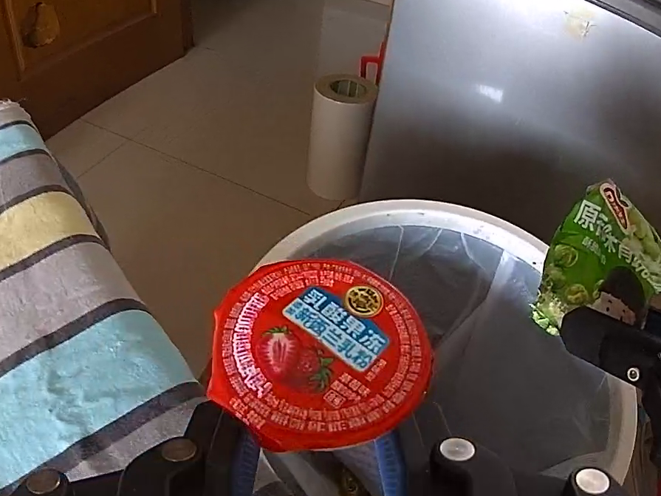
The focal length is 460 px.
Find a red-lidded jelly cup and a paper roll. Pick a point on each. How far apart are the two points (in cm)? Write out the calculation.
Red-lidded jelly cup: pixel (323, 353), depth ≈ 8.8 cm
Paper roll: pixel (343, 100), depth ≈ 82.3 cm
Difference in the image plane ≈ 29.7 cm
Depth difference = 82.3 - 8.8 = 73.5 cm
Total distance = √(difference in the image plane² + depth difference²) = √(29.7² + 73.5²) = 79.3 cm
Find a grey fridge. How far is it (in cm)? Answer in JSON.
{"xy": [651, 19], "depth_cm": 36.2}
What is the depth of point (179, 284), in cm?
81.5
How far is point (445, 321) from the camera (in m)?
0.358
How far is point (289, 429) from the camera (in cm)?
7.8
